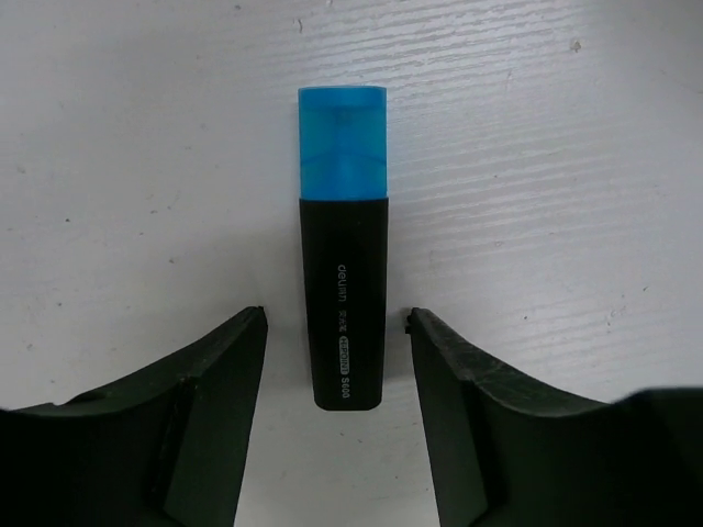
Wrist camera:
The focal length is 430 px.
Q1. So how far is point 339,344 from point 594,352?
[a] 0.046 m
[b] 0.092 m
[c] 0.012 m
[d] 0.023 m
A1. [b]

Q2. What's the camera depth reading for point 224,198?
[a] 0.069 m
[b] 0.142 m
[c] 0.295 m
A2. [b]

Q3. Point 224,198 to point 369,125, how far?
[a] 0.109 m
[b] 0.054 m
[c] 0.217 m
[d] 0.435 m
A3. [b]

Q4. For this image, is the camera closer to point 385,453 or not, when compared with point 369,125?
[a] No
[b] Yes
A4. [a]

